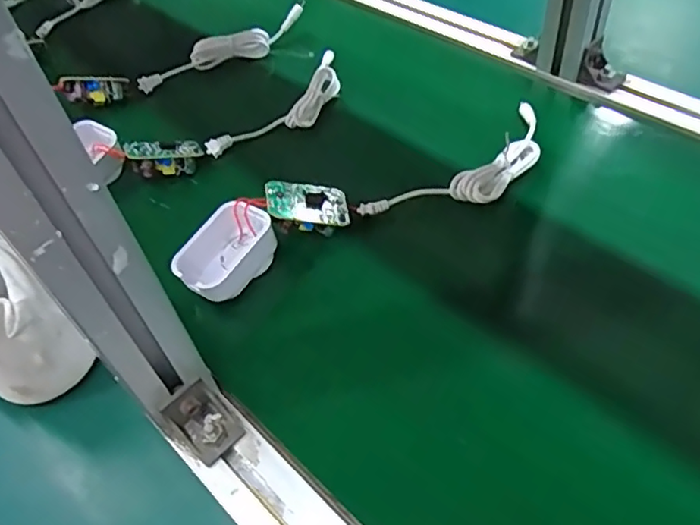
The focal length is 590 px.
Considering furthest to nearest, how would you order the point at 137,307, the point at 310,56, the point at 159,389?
the point at 310,56
the point at 159,389
the point at 137,307

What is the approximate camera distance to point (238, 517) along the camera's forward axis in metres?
0.313

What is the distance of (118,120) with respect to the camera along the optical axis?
1.934 feet

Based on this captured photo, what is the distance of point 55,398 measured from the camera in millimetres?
371

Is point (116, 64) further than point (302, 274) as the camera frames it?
Yes

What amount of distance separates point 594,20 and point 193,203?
38.0 cm

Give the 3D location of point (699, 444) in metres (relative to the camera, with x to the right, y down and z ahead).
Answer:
(0.219, 0.114, 0.370)

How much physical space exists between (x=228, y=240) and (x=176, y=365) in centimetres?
13.6

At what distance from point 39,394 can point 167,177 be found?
0.691 feet

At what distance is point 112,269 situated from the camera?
25.4 centimetres

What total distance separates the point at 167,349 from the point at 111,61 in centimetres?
54.5

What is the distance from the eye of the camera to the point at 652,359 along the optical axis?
0.388 metres

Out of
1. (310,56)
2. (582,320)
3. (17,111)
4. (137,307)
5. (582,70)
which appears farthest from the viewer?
(310,56)

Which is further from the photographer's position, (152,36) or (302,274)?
(152,36)

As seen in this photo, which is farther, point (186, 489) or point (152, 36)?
point (152, 36)

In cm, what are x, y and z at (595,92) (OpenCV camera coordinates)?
(21.9, -15.2, 52.7)

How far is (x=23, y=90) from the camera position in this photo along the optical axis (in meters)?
0.194

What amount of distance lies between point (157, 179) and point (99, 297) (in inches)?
10.35

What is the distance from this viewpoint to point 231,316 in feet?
1.337

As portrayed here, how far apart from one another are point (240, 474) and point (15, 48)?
0.242 meters

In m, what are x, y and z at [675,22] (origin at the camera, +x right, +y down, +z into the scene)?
(0.365, -0.269, 0.662)

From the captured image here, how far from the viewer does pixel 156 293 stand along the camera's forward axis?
0.285 metres

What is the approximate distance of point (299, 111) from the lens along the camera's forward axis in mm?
522
